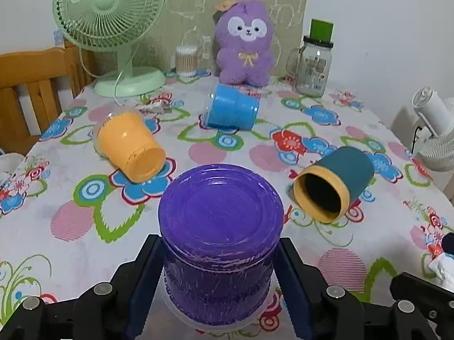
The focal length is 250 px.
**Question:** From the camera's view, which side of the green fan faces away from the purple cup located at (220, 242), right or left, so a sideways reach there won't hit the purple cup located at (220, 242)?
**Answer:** Left

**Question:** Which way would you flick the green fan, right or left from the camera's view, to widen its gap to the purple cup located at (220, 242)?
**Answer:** Left

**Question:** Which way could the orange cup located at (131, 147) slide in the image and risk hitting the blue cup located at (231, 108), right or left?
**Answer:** Right

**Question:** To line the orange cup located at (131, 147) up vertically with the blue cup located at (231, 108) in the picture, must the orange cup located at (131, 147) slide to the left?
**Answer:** No

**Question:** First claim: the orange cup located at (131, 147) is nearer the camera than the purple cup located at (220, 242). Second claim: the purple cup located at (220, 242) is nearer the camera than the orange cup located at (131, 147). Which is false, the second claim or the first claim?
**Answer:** The first claim

